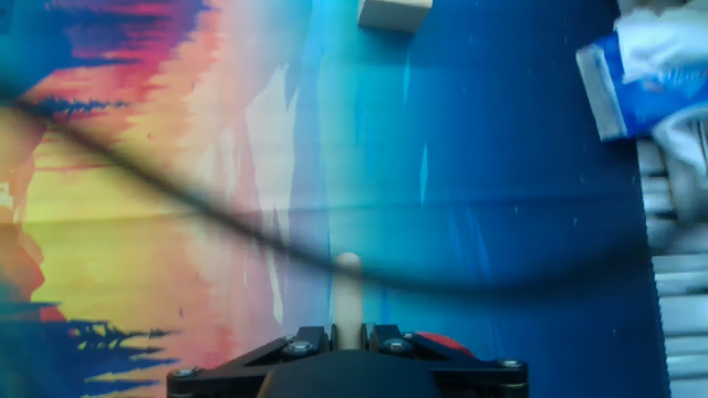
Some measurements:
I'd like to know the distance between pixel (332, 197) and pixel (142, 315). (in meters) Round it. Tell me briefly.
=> Between pixel (332, 197) and pixel (142, 315), the distance is 0.19 meters.
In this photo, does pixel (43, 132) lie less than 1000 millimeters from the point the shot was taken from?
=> yes
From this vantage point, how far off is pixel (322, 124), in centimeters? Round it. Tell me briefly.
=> In this image, the depth of pixel (322, 124) is roughly 47 centimeters.
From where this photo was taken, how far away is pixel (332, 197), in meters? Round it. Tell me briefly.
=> Relative to the camera, pixel (332, 197) sits at a depth of 0.46 meters.
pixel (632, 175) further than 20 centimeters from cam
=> yes
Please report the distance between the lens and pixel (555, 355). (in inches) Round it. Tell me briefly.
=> Along the camera's viewing axis, pixel (555, 355) is 18 inches out.
